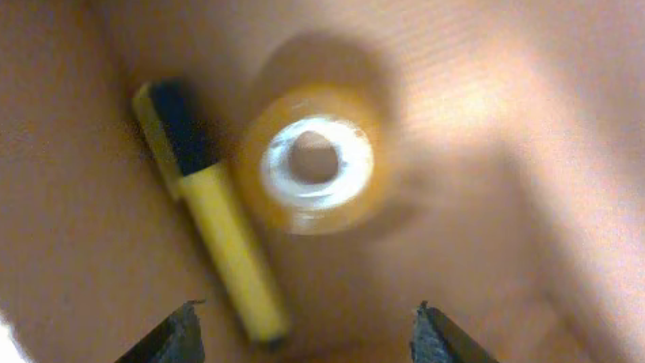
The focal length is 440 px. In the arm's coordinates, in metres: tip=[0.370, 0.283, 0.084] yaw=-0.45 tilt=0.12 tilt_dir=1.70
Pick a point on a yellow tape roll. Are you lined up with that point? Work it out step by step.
Yellow tape roll: pixel (308, 208)
Spot straight below the gripper: (323, 192)
Gap right in the image ≈ -0.006 m
Gap up in the image ≈ -0.006 m
Image right, in the arm's axes = (cos(yaw), sin(yaw)) = (cos(-0.45), sin(-0.45)) = (0.900, -0.435)
Image up, in the arm's axes = (-sin(yaw), cos(yaw)) = (0.435, 0.900)
Move = gap right * image right + gap up * image up = -0.006 * (0.900, -0.435) + (-0.006) * (0.435, 0.900) = (-0.008, -0.003) m
Target = tip + move = (0.370, 0.283) + (-0.008, -0.003) = (0.362, 0.280) m
Length of the move = sqrt((-0.008)^2 + (-0.003)^2) = 0.009 m
Lined up (within 0.02 m)? 0.009 < 0.02, so yes
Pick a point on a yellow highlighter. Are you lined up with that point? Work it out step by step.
Yellow highlighter: pixel (194, 173)
Spot straight below the gripper: (323, 192)
Gap right in the image ≈ -0.049 m
Gap up in the image ≈ 0.007 m
Image right, in the arm's axes = (cos(yaw), sin(yaw)) = (cos(-0.45), sin(-0.45)) = (0.900, -0.435)
Image up, in the arm's axes = (-sin(yaw), cos(yaw)) = (0.435, 0.900)
Move = gap right * image right + gap up * image up = -0.049 * (0.900, -0.435) + 0.007 * (0.435, 0.900) = (-0.041, 0.028) m
Target = tip + move = (0.370, 0.283) + (-0.041, 0.028) = (0.329, 0.311) m
Length of the move = sqrt((-0.041)^2 + 0.028^2) = 0.050 m
Lined up (within 0.02 m)? 0.050 >= 0.02, so no
